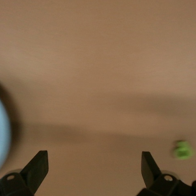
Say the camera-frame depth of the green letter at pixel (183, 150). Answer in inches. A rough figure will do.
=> 11 inches
